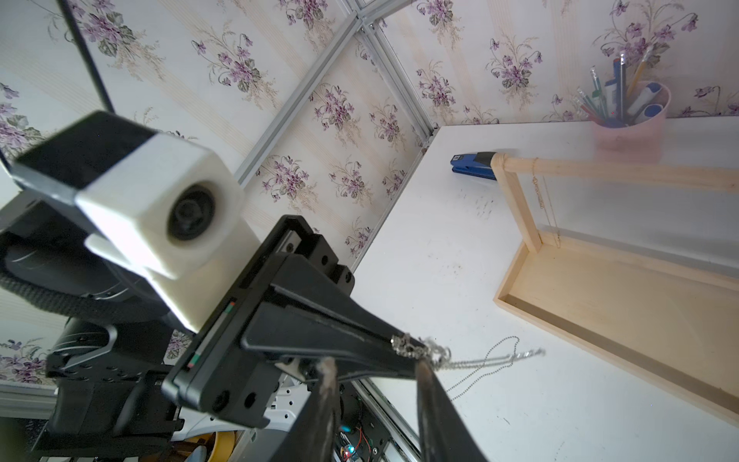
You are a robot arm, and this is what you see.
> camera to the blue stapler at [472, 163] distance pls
25.7 inches
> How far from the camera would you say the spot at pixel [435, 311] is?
22.3 inches
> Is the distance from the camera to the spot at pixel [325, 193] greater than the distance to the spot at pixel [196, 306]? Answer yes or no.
yes
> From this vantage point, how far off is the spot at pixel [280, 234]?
6.3 inches
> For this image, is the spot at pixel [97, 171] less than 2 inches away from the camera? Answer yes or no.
no
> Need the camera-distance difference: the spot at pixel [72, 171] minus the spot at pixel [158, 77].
-16.4 inches
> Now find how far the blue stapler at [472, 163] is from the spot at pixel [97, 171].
26.7 inches
